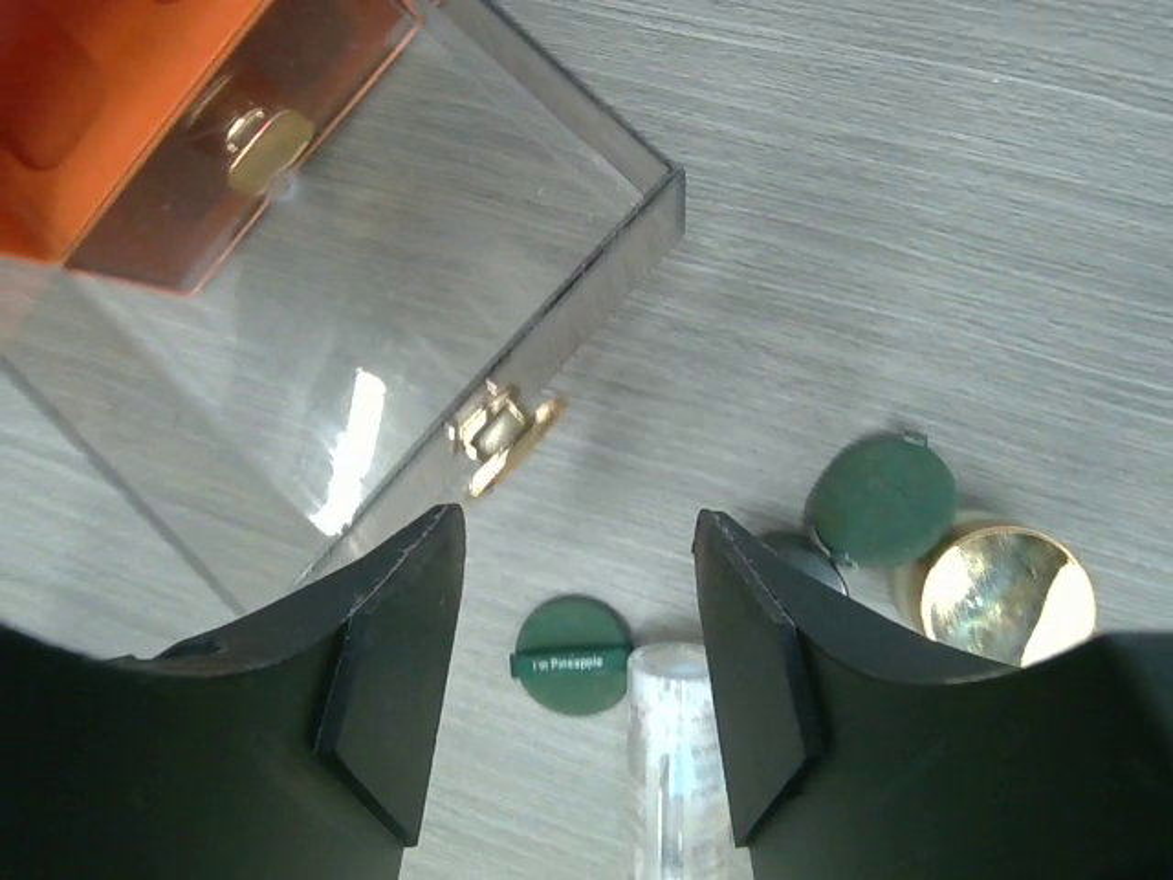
true width of the dark green round disc at column 886, row 495 (mm): 53
3D distance between the dark green round disc at column 886, row 495 and the gold knob at column 263, row 142 (mm): 270
the dark green round disc at column 886, row 495 distance from lens (mm): 265
